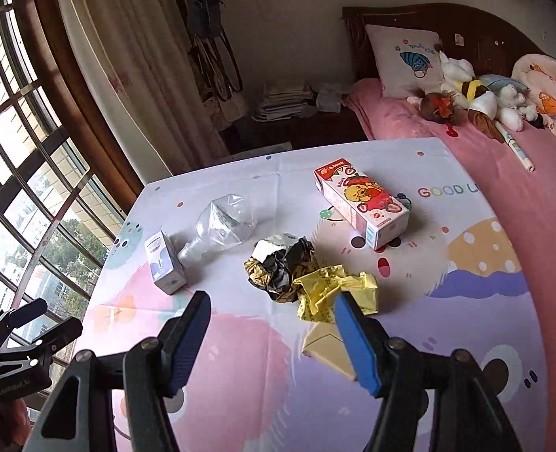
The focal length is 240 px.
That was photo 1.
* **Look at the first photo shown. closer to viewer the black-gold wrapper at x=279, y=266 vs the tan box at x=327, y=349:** the tan box
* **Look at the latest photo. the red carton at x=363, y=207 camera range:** 26.2 cm
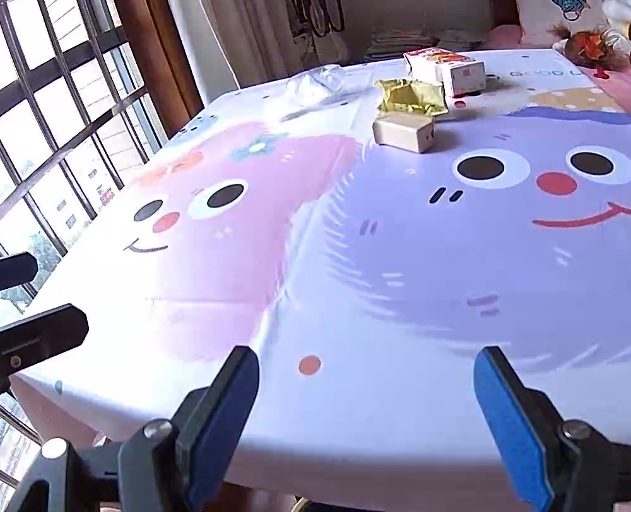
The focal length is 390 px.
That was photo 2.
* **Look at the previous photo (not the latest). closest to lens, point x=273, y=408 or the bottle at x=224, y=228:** point x=273, y=408
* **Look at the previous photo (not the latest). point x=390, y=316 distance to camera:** 21.2 cm
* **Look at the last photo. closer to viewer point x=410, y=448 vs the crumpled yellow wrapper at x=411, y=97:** point x=410, y=448
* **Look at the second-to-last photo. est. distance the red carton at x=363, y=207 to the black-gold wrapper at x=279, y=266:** 11.8 cm
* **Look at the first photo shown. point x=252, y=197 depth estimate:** 38.3 cm
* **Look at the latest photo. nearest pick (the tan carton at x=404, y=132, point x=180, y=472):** point x=180, y=472
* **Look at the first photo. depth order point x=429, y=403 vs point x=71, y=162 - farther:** point x=71, y=162
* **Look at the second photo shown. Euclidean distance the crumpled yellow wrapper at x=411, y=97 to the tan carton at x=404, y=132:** 6.6 cm
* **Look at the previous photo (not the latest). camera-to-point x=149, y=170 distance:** 68.8 cm
